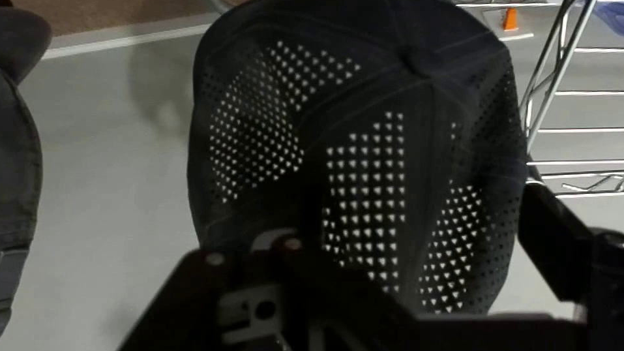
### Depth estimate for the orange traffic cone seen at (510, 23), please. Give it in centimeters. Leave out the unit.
104.1

